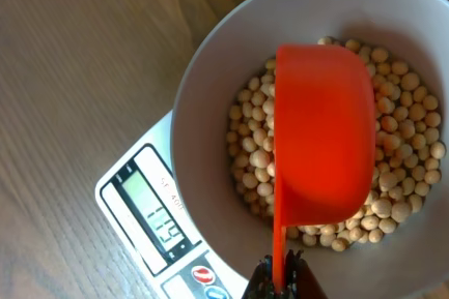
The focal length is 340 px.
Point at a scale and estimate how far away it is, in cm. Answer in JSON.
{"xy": [198, 286], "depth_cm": 20.3}
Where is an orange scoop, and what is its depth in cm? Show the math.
Position in the image: (325, 99)
Edges: (275, 168), (372, 168)
Apparent size = 372 - 275 = 97 px
True size ≈ 2.6 cm
Depth = focal length · true size / apparent size = 340 · 2.6 / 97 = 9.1 cm
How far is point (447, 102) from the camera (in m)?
0.133
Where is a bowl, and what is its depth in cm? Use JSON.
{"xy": [398, 17], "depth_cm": 12.2}
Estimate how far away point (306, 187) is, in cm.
8.7
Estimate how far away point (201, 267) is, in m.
0.201
